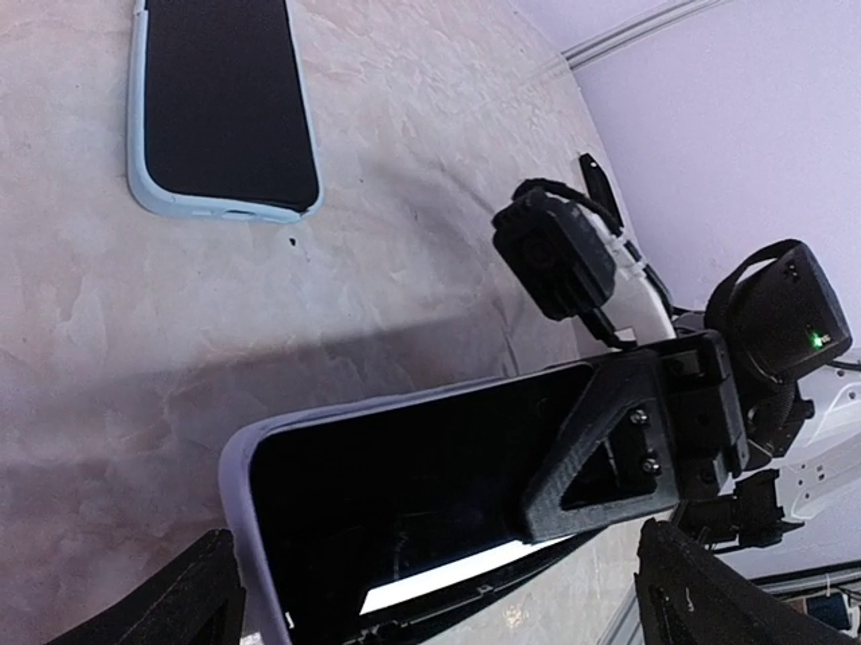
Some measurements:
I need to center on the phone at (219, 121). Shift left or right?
Confirmed: left.

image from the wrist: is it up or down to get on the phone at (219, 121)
Move up in the image.

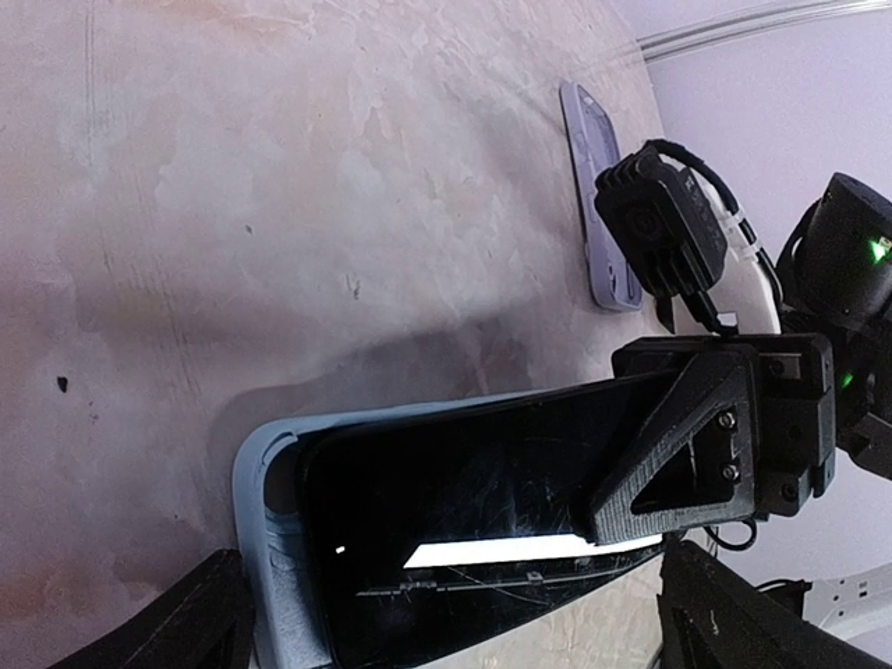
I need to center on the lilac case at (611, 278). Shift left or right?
Confirmed: right.

